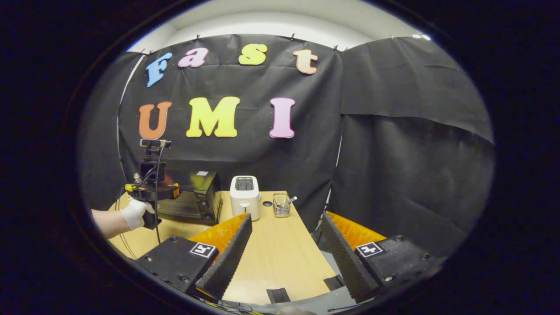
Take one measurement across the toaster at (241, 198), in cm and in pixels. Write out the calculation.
True size: about 12.1 cm
Endpoints: (230, 198), (260, 198)
Size in pixels = 260 - 230 = 30 px
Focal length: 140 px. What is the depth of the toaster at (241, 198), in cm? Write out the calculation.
Distance from the camera = focal length * true size / size in pixels = 140 * 12.1 / 30 = 56.5 cm
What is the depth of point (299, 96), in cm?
86.0
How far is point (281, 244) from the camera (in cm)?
44.9
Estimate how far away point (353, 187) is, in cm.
81.9
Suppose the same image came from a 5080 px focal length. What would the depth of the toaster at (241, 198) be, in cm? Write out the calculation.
Distance from the camera = focal length * true size / size in pixels = 5080 * 12.1 / 30 = 2048.9 cm
